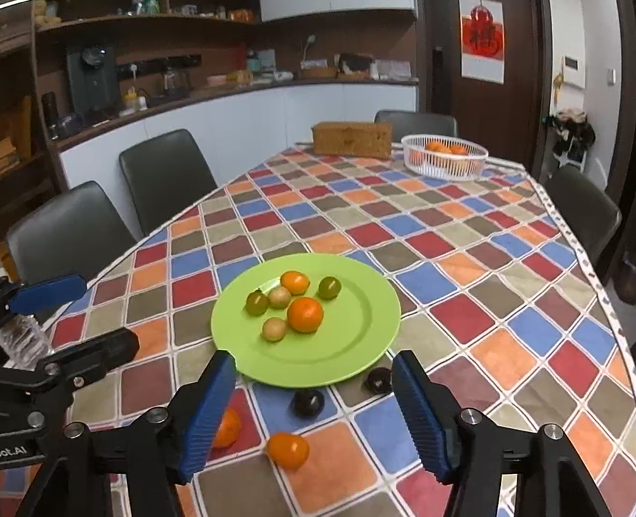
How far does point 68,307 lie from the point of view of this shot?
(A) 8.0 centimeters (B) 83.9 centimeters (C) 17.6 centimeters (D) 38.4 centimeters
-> (D) 38.4 centimeters
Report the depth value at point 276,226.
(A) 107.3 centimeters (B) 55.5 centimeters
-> (B) 55.5 centimeters
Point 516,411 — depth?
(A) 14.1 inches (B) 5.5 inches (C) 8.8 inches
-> (C) 8.8 inches
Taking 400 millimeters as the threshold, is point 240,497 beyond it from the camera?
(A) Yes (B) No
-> (B) No
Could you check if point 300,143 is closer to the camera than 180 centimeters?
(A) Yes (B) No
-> (A) Yes
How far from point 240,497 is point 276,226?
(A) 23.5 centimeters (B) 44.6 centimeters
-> (B) 44.6 centimeters
